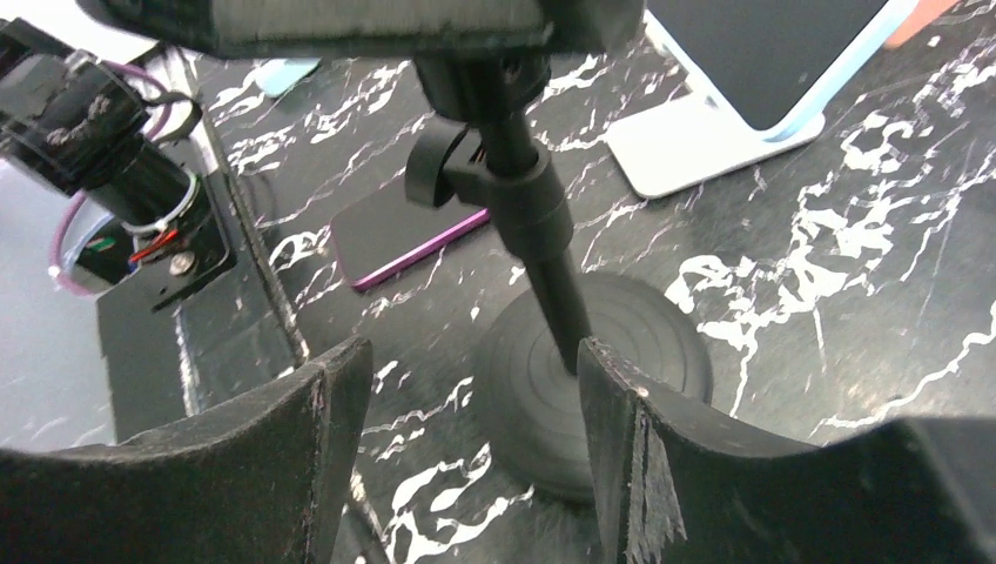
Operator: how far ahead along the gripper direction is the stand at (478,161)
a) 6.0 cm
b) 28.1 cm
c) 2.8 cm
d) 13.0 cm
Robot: c) 2.8 cm
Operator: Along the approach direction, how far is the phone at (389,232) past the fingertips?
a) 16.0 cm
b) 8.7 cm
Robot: a) 16.0 cm
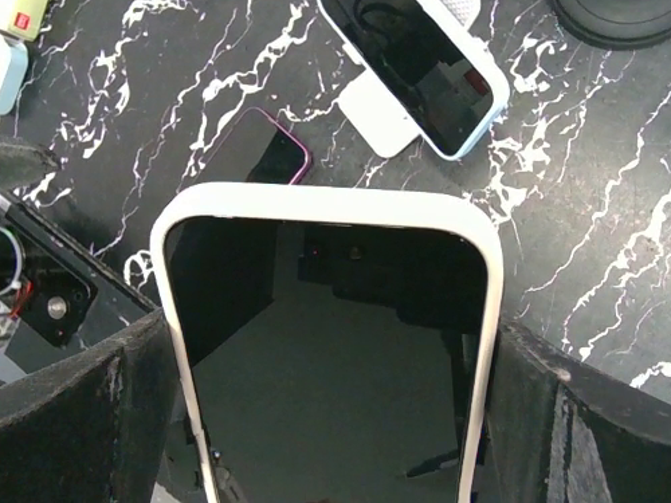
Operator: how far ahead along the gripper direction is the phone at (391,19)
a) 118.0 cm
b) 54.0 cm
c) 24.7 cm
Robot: c) 24.7 cm
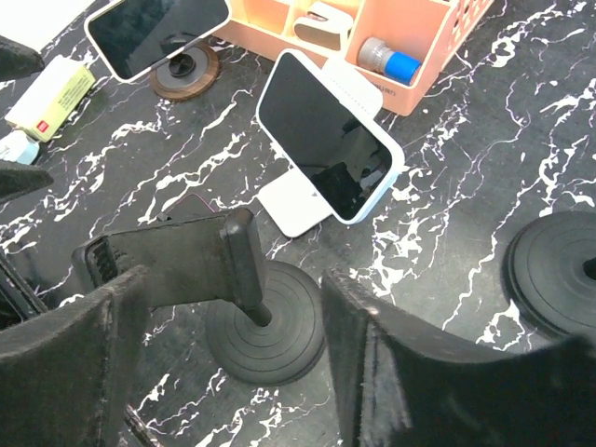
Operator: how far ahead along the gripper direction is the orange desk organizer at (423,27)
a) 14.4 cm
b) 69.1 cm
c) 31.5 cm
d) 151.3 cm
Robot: c) 31.5 cm
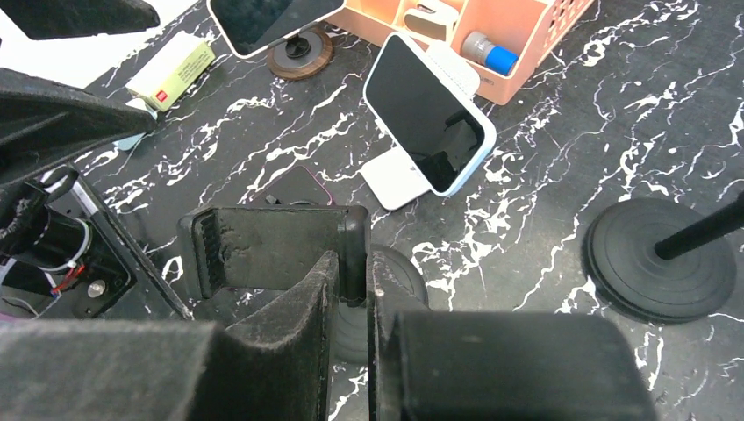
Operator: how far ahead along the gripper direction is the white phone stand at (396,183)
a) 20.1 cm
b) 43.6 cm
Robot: a) 20.1 cm
